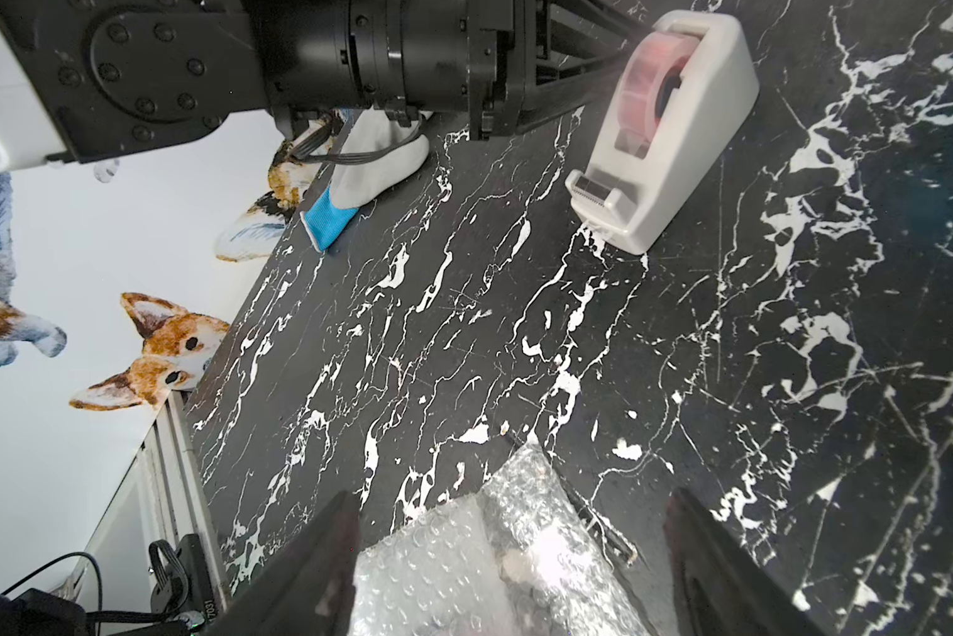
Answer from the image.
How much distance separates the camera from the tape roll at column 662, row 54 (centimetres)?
That's 20.4 centimetres.

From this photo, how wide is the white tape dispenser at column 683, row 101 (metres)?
Somewhere near 0.065 metres.

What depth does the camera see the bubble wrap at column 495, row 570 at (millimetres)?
Somewhere near 225 millimetres.

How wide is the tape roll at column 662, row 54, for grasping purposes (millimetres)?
25 millimetres

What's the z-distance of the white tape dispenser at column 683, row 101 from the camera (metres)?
It's about 0.200 metres away.

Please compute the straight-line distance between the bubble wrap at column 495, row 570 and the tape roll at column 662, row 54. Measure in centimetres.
About 26.1 centimetres, straight-line.

